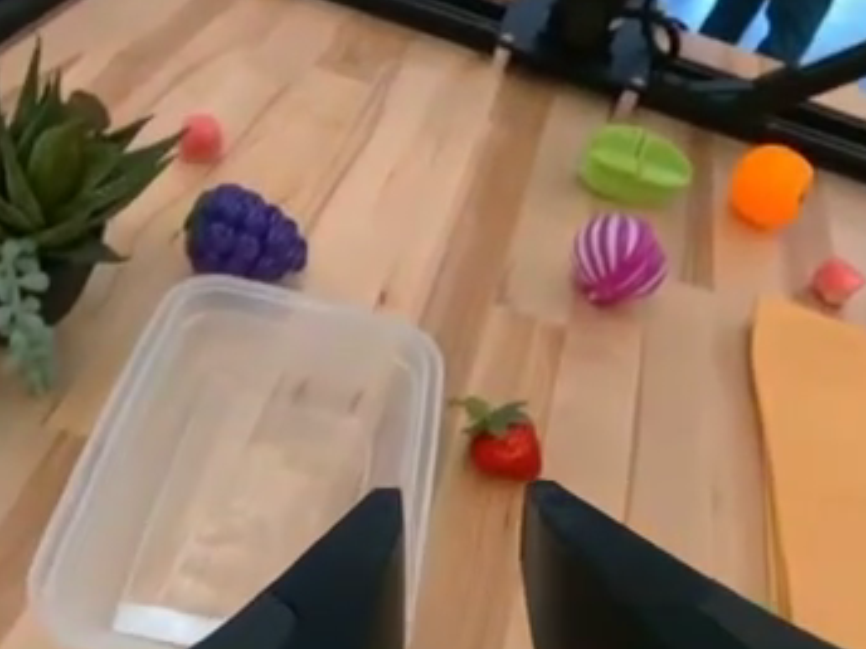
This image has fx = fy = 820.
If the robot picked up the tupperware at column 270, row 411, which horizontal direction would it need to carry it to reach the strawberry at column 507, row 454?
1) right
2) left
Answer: 1)
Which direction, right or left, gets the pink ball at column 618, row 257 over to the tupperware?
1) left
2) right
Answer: 1)
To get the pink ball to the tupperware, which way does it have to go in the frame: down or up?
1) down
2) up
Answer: 1)
